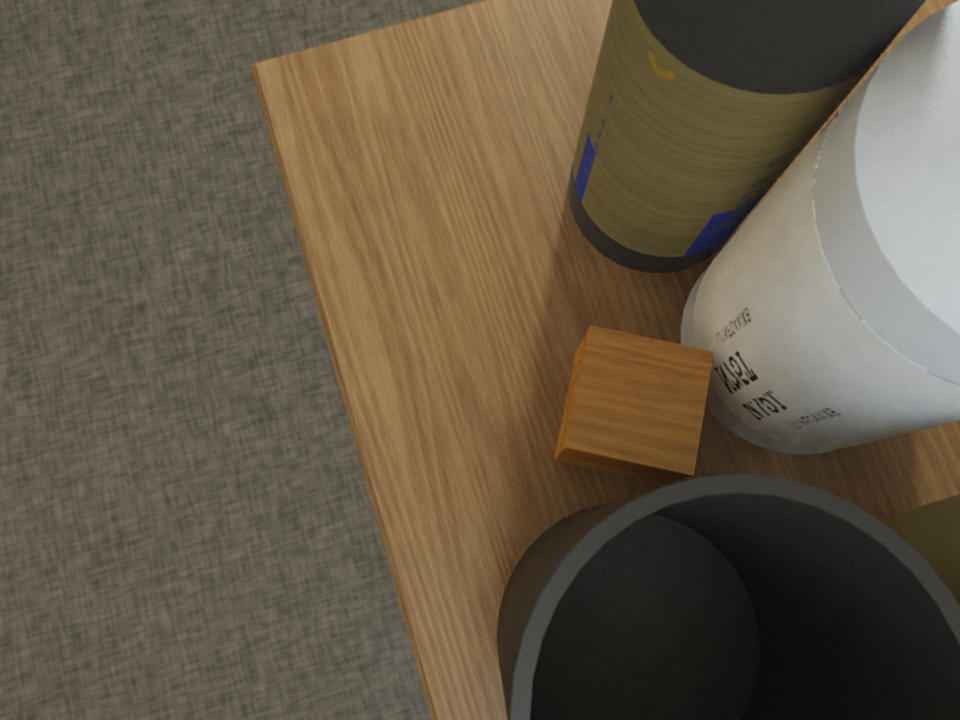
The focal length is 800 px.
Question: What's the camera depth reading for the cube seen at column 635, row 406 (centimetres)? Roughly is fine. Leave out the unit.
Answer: 21

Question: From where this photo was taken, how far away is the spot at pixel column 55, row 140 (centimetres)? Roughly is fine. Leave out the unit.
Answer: 111

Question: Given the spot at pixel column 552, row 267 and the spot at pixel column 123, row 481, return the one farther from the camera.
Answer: spot at pixel column 123, row 481

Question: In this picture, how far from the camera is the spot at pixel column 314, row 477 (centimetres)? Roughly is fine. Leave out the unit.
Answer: 101

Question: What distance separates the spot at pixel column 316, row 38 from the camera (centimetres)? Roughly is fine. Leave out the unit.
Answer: 114

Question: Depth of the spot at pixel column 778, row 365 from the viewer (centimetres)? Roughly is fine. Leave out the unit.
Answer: 18

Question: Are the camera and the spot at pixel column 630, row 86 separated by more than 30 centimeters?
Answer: no

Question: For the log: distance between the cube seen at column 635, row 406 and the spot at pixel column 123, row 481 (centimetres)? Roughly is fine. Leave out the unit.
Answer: 95

